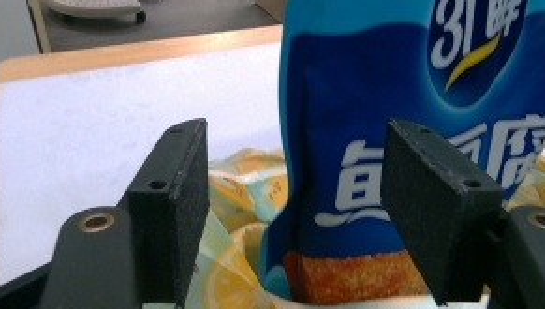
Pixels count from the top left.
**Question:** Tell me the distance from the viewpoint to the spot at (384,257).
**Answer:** approximately 7.3 in

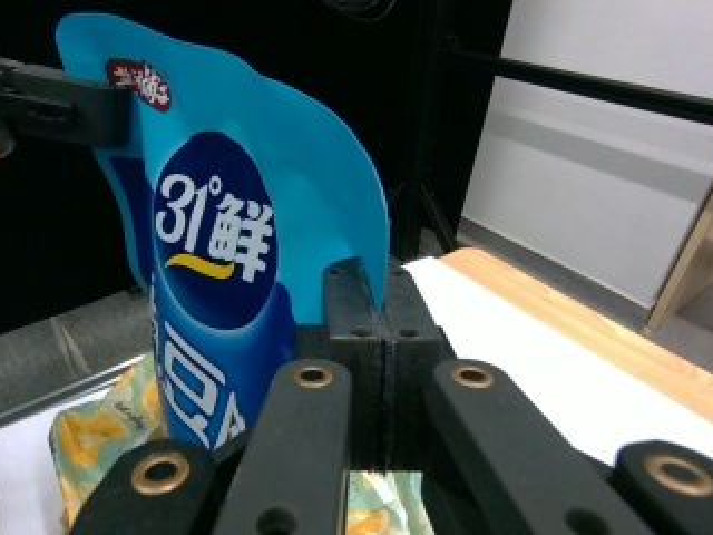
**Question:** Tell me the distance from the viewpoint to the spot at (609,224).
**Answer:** approximately 57.7 in

